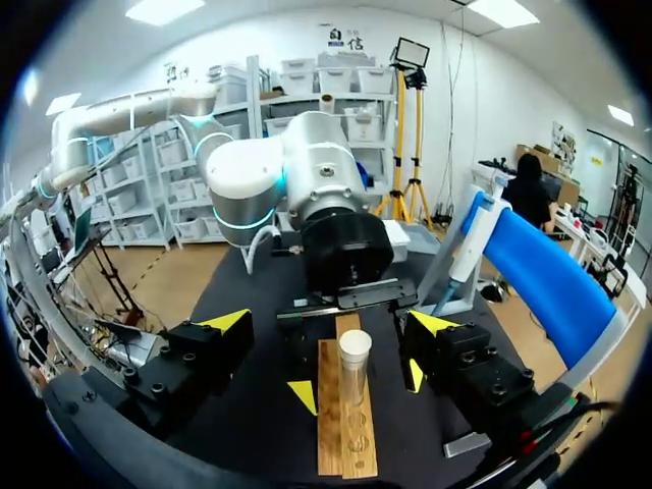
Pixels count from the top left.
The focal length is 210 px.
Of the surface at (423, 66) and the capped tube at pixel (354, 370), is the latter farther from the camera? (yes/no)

no

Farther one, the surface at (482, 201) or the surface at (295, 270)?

the surface at (295, 270)

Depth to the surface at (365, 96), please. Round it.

roughly 56 in

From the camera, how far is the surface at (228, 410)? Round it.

roughly 9 in

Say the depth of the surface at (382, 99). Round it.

roughly 57 in

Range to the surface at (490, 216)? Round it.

roughly 8 in

